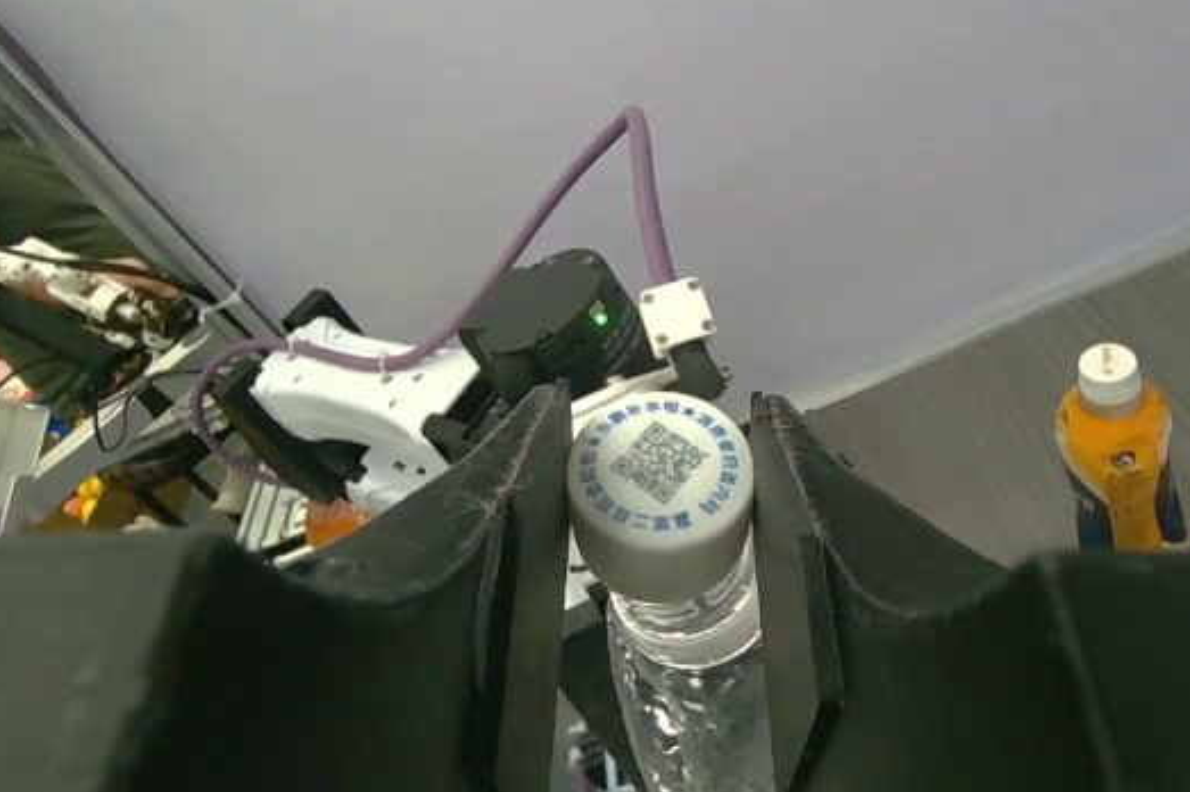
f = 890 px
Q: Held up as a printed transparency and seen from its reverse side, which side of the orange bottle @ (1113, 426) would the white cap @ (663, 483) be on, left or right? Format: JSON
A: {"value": "right"}
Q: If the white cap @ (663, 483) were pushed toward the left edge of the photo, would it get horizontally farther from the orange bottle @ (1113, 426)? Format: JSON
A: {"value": "yes"}
